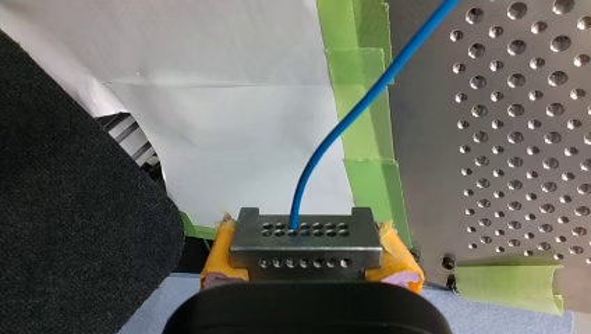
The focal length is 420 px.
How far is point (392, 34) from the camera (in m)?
0.248
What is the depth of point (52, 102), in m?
0.439
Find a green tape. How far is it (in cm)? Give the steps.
Position in the image: (508, 285)
Edge pixels: (459, 291), (552, 289)
Size in the image = sqrt((552 - 459)**2 + (291 - 289)**2) = 93 px
Physical size ~ 7.4 cm
Distance from the camera = focal length * physical size / size in the image = 420 * 7.4 / 93 = 33.4 cm
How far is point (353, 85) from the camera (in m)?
0.283
